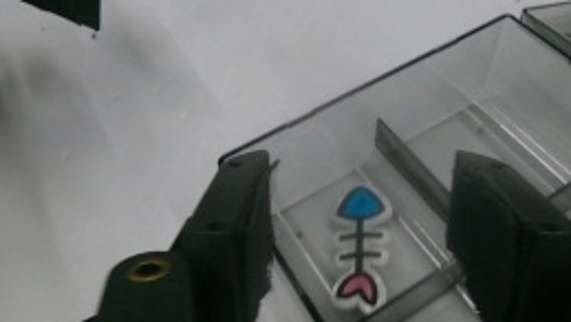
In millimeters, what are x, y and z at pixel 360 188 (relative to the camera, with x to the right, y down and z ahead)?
(29, 11, 184)

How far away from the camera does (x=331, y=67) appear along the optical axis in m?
0.232

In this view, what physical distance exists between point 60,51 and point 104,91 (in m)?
0.045

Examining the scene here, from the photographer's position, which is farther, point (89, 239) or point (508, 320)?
point (89, 239)

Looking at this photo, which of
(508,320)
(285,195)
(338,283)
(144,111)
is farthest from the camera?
(144,111)

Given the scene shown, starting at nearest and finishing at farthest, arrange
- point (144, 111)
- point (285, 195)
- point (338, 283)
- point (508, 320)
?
point (508, 320) → point (338, 283) → point (285, 195) → point (144, 111)

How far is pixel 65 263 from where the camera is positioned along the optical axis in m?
0.189

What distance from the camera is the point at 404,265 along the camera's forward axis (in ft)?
0.552

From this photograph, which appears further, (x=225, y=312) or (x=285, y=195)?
(x=285, y=195)

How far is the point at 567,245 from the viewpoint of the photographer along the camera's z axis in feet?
0.221

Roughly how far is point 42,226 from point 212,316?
0.154m

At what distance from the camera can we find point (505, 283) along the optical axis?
73mm

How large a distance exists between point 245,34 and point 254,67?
0.086 feet

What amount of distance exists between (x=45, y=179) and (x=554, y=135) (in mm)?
218

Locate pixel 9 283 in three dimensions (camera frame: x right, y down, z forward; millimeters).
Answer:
(-104, 46, 187)

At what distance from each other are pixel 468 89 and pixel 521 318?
0.147 m

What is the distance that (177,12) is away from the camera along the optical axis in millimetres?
273

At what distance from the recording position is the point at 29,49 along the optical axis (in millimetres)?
269

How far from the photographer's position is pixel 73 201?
0.206m

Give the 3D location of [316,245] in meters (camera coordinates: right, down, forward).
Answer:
(0.012, 0.032, 0.178)

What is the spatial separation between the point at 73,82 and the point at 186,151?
0.261ft

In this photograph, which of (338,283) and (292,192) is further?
(292,192)

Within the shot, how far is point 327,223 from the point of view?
7.19 inches
